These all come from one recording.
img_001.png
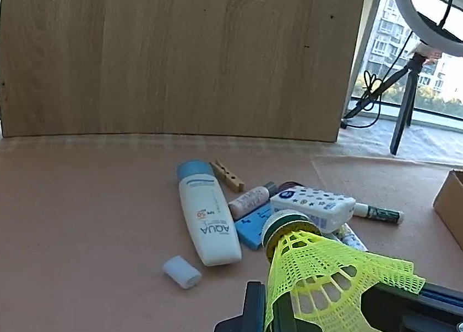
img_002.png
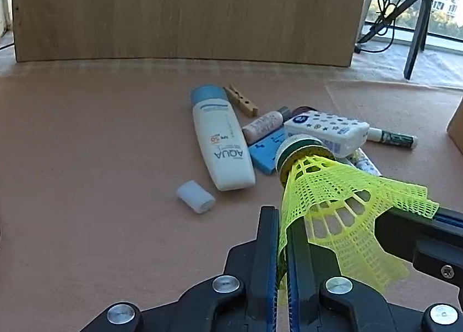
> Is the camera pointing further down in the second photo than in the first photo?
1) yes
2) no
1
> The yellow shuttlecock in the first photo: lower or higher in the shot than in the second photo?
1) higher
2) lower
2
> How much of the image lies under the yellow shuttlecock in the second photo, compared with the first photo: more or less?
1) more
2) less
1
